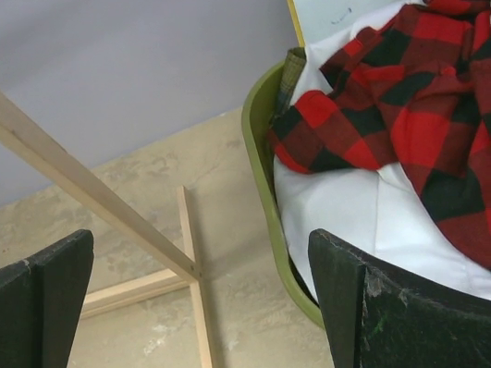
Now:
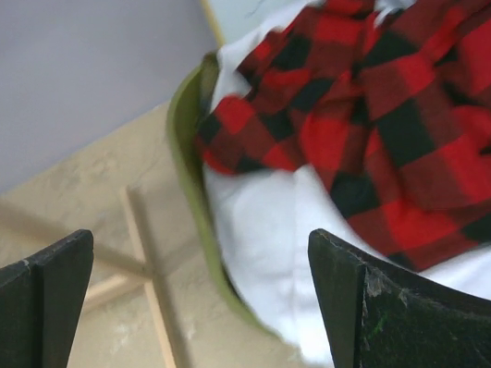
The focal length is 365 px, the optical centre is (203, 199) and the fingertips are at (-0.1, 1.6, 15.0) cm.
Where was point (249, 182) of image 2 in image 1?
[325, 179]
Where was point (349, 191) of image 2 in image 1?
[445, 193]
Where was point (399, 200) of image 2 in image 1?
out of view
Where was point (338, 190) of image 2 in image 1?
[432, 191]
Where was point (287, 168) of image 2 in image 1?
[371, 166]
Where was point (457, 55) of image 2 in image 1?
out of view
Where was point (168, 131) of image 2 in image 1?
[243, 123]
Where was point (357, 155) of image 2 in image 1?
[458, 154]
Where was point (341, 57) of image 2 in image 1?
[444, 55]
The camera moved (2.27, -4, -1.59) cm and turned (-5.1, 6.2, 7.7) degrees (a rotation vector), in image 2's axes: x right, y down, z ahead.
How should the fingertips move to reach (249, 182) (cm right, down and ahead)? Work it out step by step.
Same point in image 1: (325, 179)
Lens distortion: small
With the camera's turn undone = (325, 179) rotated by (5.1, -6.2, -7.7) degrees = (278, 134)
Shift in y = 134 − 182 = -48 px
Pixels from centre = 134 − 199 = -65 px
Depth = (focal length × move down − pixels from centre × move ahead) ÷ shift = (365 × (-4) − (-65) × (-1.59)) ÷ (-48) = (-1460 − 103.35) ÷ (-48) = -1563.35 ÷ (-48) = 32.6 cm
Right of the camera = (x − centre x) × depth ÷ focal length = (249 − 203) × 32.6 ÷ 365 = 4.1 cm
Down from the camera = (y − centre y) × depth ÷ focal length = (182 − 199) × 32.6 ÷ 365 = -1.5 cm
From the fingertips = (right, down, depth) − fingertips = (4.1, -1.5, 32.6) − (-0.1, 1.6, 15.0) = (4.2, -3.1, 17.6) cm
If I closed now, would that point be between the fingertips? no
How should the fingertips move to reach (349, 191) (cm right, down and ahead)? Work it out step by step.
Same point in image 1: (445, 193)
Lens distortion: small
With the camera's turn undone = (445, 193) rotated by (5.1, -6.2, -7.7) degrees = (389, 134)
Shift in y = 134 − 191 = -57 px
Pixels from centre = 134 − 199 = -65 px
Depth = (focal length × move down − pixels from centre × move ahead) ÷ shift = (365 × (-4) − (-65) × (-1.59)) ÷ (-57) = (-1460 − 103.35) ÷ (-57) = -1563.35 ÷ (-57) = 27.4 cm
Right of the camera = (x − centre x) × depth ÷ focal length = (349 − 203) × 27.4 ÷ 365 = 11.0 cm
Down from the camera = (y − centre y) × depth ÷ focal length = (191 − 199) × 27.4 ÷ 365 = -0.6 cm
From the fingertips = (right, down, depth) − fingertips = (11.0, -0.6, 27.4) − (-0.1, 1.6, 15.0) = (11.1, -2.2, 12.4) cm
If I closed now, would that point be between the fingertips? no
